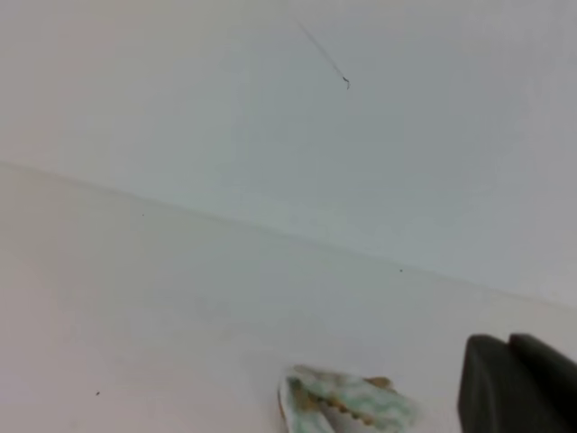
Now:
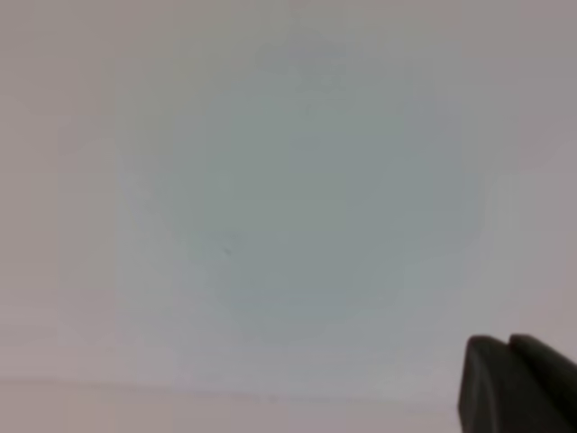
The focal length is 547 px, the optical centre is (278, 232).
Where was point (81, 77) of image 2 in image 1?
out of view
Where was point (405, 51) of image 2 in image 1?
out of view
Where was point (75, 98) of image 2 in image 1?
out of view
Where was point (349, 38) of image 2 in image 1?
out of view
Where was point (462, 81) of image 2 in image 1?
out of view
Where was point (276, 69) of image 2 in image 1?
out of view
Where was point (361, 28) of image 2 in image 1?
out of view
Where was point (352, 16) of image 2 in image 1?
out of view
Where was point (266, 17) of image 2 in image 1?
out of view
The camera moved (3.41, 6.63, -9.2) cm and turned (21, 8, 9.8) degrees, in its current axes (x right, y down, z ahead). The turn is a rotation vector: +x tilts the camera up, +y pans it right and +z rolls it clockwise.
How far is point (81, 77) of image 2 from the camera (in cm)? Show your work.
In image 1: out of view, so can't triangulate
Depth ≈ 35.3 cm
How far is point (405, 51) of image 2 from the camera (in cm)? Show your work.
In image 1: out of view, so can't triangulate
Depth ≈ 33.6 cm
